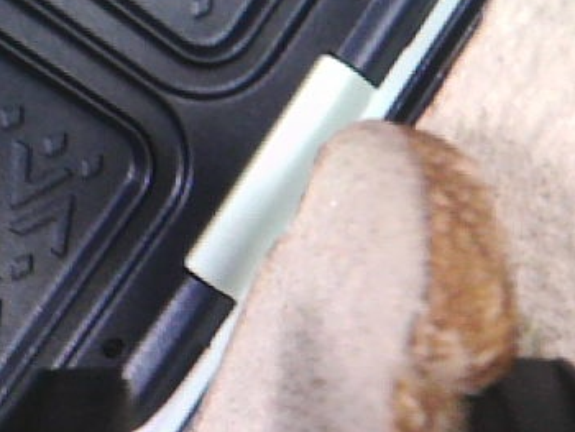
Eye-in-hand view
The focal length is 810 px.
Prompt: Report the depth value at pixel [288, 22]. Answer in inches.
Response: around 9.3 in

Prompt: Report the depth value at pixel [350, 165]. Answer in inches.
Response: around 4.6 in

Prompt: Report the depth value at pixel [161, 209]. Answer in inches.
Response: around 9.3 in

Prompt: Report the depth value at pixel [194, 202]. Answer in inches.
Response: around 9.3 in

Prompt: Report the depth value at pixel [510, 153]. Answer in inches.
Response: around 6.8 in

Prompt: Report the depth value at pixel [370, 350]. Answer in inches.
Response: around 4.2 in

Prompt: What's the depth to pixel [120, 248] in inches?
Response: around 9.2 in

